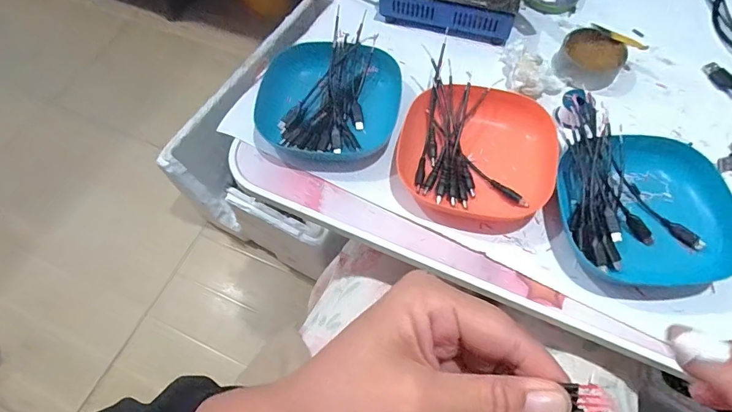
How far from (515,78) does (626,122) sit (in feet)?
0.386

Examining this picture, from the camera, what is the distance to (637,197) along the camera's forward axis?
0.401 m

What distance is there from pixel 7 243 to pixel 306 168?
3.280 ft

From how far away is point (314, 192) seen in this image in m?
0.422

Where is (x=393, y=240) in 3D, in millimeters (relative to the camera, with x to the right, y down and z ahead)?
(24, 30, 399)

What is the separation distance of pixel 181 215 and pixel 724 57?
995 mm

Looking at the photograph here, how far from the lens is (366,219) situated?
412mm

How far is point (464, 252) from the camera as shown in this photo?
1.280 feet

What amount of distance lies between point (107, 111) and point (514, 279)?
1.171 metres

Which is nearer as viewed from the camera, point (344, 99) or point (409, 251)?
point (409, 251)

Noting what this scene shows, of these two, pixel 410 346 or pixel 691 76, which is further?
pixel 691 76

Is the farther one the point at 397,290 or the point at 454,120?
the point at 454,120

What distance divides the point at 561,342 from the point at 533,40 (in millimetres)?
326

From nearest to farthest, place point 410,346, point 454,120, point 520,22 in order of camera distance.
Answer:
point 410,346, point 454,120, point 520,22

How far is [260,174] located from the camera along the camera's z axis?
1.423ft

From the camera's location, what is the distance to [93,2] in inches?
54.60

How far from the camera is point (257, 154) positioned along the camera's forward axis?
1.468 ft

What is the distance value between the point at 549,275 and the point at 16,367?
1.009 metres

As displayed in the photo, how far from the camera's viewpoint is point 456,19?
49.8 cm

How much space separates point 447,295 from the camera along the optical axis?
18.7 cm

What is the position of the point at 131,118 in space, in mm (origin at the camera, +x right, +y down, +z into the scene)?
(-627, -233, 1209)

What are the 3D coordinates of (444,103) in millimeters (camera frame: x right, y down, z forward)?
(77, -100, 443)

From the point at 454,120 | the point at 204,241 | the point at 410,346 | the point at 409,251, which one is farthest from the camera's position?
the point at 204,241
